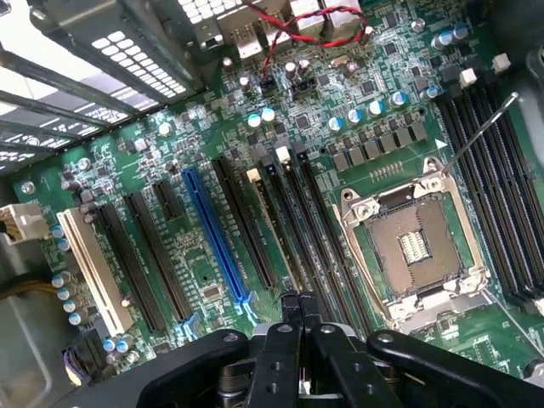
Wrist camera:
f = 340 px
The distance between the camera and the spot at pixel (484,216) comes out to 210 mm.
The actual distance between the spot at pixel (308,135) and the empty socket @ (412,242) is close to 96 mm.
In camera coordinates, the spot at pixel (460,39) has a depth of 197 mm.
